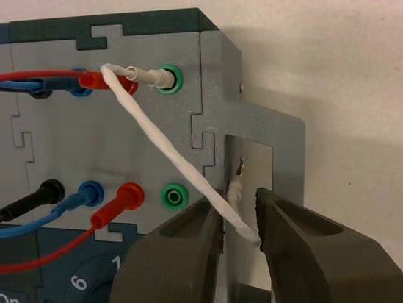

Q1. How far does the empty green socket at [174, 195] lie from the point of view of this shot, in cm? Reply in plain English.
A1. From the viewpoint of this photo, the empty green socket at [174, 195] is 15.8 centimeters away.

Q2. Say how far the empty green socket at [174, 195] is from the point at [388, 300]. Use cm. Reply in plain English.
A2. The direct distance between the empty green socket at [174, 195] and the point at [388, 300] works out to 10.6 centimeters.

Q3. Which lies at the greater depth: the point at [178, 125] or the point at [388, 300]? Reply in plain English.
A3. Measured from the camera, the farther of the point at [178, 125] and the point at [388, 300] is the point at [178, 125].

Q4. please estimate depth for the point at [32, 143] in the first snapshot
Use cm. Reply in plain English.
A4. From where the picture was taken, the point at [32, 143] in the first snapshot is about 17.0 centimeters away.

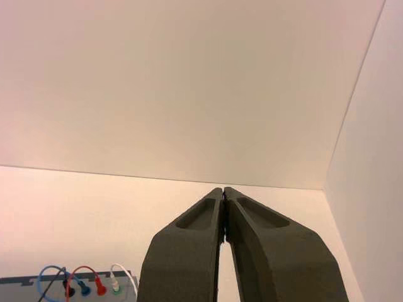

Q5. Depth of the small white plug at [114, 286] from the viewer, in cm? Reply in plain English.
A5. The camera depth at the small white plug at [114, 286] is 40.2 centimeters.

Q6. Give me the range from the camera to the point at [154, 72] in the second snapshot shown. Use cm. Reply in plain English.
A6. The range from the camera to the point at [154, 72] in the second snapshot shown is 59.9 centimeters.

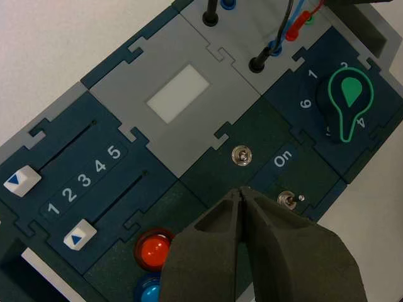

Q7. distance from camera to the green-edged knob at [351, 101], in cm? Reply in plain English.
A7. In camera coordinates, the green-edged knob at [351, 101] has a depth of 21.4 centimeters.

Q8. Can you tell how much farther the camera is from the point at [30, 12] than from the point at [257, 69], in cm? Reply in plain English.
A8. Along the optical axis, the point at [30, 12] is offset behind the point at [257, 69] by 8.0 centimeters.

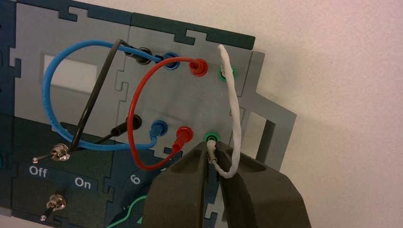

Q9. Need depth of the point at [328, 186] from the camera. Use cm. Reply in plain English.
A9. The distance from the camera to the point at [328, 186] comes out to 25.6 centimeters.

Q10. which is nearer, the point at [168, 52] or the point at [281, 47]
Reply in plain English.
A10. Of the point at [168, 52] and the point at [281, 47], the camera is closer to the point at [168, 52].

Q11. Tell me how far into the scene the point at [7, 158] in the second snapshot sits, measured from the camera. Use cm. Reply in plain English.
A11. The camera depth at the point at [7, 158] in the second snapshot is 76.9 centimeters.

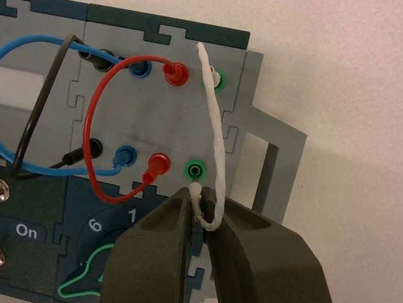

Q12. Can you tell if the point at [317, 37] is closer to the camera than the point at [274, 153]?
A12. nope

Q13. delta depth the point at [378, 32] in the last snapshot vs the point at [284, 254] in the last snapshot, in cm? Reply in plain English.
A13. Seen from the camera, the point at [378, 32] in the last snapshot lies further off than the point at [284, 254] in the last snapshot by about 16.7 centimeters.

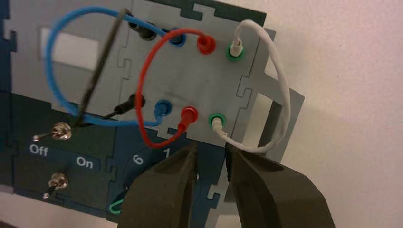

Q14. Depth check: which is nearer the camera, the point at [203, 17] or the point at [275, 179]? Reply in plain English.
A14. Comparing the point at [203, 17] with the point at [275, 179], the nearer to the camera is the point at [275, 179].

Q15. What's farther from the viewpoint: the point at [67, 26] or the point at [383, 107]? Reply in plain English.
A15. Of the point at [67, 26] and the point at [383, 107], the one farther from the camera is the point at [383, 107].

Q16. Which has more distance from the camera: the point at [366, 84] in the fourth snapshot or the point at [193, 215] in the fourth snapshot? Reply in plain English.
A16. Between the point at [193, 215] in the fourth snapshot and the point at [366, 84] in the fourth snapshot, the greater distance from the camera belongs to the point at [366, 84] in the fourth snapshot.

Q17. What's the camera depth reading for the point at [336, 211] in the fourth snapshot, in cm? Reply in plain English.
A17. The range from the camera to the point at [336, 211] in the fourth snapshot is 26.1 centimeters.

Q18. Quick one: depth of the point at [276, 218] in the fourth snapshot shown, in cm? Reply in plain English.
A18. The estimated depth of the point at [276, 218] in the fourth snapshot shown from the camera is 6.9 centimeters.

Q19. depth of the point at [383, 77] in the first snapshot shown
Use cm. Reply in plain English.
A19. The camera depth at the point at [383, 77] in the first snapshot shown is 19.9 centimeters.

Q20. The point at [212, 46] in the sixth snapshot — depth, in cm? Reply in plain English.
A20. The camera sees the point at [212, 46] in the sixth snapshot at a depth of 15.1 centimeters.

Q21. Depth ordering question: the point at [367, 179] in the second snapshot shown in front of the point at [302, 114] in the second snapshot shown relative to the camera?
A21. yep

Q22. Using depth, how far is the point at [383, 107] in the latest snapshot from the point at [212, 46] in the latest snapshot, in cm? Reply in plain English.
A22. The point at [383, 107] in the latest snapshot and the point at [212, 46] in the latest snapshot are 22.6 centimeters apart.

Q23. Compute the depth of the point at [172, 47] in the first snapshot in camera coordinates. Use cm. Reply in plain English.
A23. The distance between the lens and the point at [172, 47] in the first snapshot is 14.3 centimeters.

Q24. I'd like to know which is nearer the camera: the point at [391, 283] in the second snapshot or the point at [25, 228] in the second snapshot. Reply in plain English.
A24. Comparing the point at [391, 283] in the second snapshot with the point at [25, 228] in the second snapshot, the nearer to the camera is the point at [391, 283] in the second snapshot.

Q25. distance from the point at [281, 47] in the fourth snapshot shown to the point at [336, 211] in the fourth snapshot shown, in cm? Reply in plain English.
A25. The segment joining the point at [281, 47] in the fourth snapshot shown and the point at [336, 211] in the fourth snapshot shown has a length of 22.2 centimeters.

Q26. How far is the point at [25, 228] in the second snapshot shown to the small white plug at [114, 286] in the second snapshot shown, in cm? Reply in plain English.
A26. The actual distance between the point at [25, 228] in the second snapshot shown and the small white plug at [114, 286] in the second snapshot shown is close to 32.7 centimeters.

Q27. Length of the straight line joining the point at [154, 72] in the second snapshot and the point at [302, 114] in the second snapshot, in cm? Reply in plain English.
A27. The 3D distance between the point at [154, 72] in the second snapshot and the point at [302, 114] in the second snapshot comes to 34.8 centimeters.

